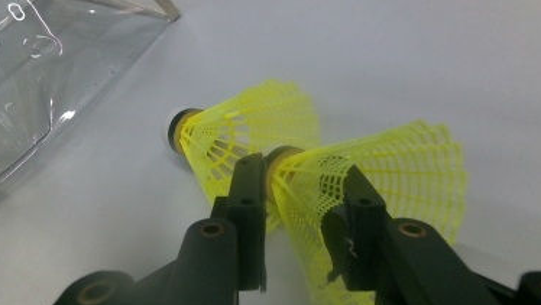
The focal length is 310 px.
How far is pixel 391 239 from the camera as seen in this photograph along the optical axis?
0.218ft

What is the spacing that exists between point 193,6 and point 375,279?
260mm

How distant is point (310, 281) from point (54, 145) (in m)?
0.189

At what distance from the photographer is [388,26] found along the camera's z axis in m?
0.204

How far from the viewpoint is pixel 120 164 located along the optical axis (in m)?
0.185

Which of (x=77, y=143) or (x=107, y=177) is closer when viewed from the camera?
(x=107, y=177)

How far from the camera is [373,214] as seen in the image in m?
0.072

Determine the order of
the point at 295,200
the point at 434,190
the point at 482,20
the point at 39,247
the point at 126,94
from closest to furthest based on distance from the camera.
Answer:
the point at 295,200 → the point at 434,190 → the point at 39,247 → the point at 482,20 → the point at 126,94

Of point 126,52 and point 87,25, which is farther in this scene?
point 87,25

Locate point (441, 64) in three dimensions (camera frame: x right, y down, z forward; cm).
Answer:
(9.6, -4.9, 17.9)

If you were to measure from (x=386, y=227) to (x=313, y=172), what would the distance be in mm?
30

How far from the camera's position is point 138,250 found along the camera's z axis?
0.152 m

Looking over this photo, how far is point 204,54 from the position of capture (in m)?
0.226

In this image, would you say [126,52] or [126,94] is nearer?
[126,94]

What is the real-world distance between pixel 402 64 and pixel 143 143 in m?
0.161

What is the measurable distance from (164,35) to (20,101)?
0.122 m

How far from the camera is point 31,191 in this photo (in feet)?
0.613

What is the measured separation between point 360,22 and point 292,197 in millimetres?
162

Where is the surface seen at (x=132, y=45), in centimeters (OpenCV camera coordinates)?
(-11.0, -8.5, 24.9)

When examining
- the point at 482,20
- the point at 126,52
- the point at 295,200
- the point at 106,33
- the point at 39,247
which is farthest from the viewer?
the point at 106,33

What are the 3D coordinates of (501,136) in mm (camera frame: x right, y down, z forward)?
(108, -7, 148)

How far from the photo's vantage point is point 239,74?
0.207 metres

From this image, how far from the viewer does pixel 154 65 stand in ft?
0.756
